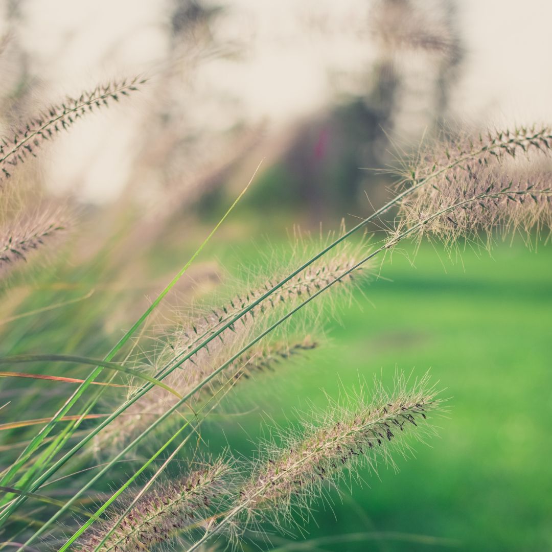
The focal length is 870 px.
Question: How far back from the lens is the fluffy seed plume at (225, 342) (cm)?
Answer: about 48.8 cm

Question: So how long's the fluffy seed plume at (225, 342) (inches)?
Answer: about 7.4 in

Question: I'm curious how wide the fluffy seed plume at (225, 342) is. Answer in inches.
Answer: about 1.6 in

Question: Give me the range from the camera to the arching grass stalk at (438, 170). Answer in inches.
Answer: about 17.3 in

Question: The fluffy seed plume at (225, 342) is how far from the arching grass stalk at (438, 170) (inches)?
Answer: about 6.0 in

